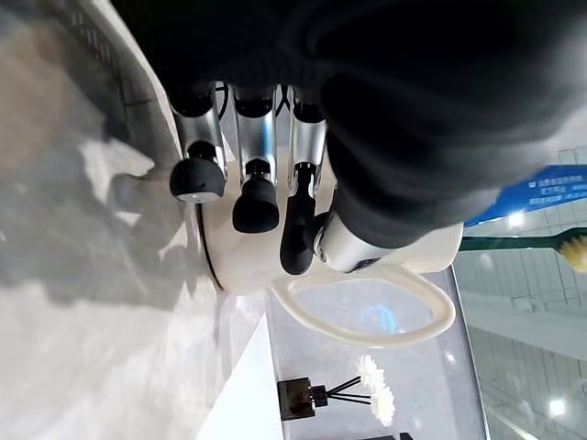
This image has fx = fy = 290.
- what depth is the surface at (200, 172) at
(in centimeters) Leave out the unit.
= 10.8
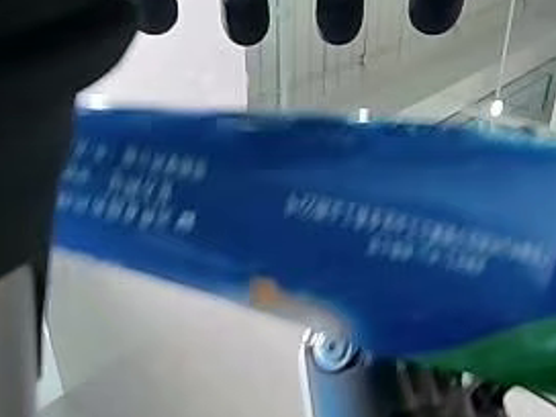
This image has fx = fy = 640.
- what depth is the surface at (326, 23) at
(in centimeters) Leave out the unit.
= 19.8
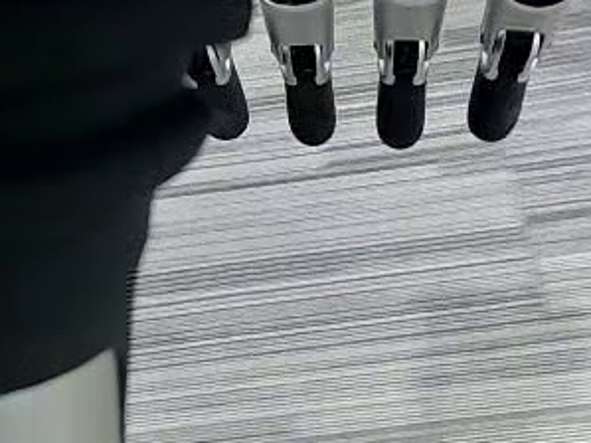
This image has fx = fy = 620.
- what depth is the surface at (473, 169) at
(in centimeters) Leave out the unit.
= 68.8
